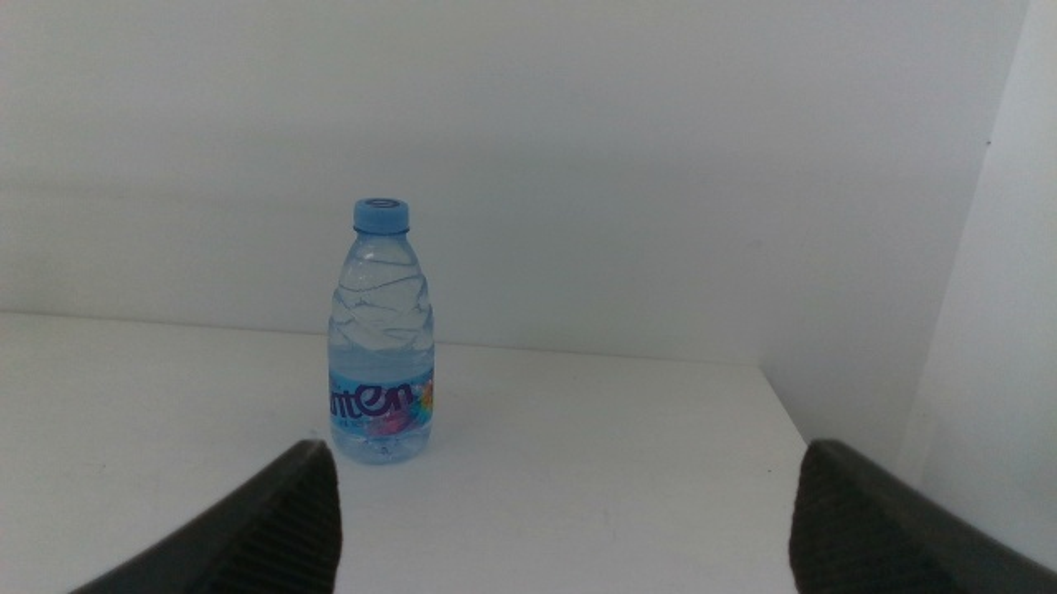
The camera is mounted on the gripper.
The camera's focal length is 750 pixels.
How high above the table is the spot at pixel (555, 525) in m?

It's 0.000 m up.

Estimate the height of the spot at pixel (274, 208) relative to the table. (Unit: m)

Its height is 0.105 m.

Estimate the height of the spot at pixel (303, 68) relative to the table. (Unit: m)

It's 0.220 m up.

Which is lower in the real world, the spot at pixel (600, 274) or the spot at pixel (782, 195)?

The spot at pixel (600, 274) is lower.

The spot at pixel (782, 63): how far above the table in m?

Its height is 0.257 m.

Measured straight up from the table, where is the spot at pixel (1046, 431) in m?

It's 0.044 m up.

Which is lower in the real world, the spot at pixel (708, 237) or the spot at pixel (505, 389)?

The spot at pixel (505, 389) is lower.

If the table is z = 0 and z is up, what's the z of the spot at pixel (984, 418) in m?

It's 0.019 m up.

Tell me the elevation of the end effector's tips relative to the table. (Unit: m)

The tips are 0.198 m up.

